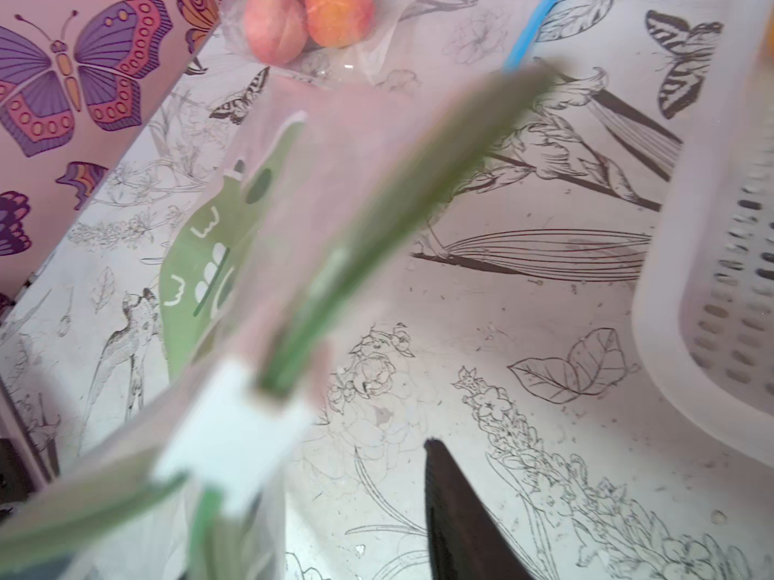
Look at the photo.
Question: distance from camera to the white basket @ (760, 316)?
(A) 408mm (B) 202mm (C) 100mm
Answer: (B) 202mm

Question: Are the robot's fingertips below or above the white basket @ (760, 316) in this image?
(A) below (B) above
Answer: (A) below

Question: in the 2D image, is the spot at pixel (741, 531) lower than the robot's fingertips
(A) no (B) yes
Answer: (B) yes

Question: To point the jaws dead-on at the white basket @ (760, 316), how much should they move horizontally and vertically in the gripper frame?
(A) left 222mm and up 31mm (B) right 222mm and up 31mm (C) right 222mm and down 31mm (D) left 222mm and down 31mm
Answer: (C) right 222mm and down 31mm

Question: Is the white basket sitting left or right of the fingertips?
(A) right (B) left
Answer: (A) right

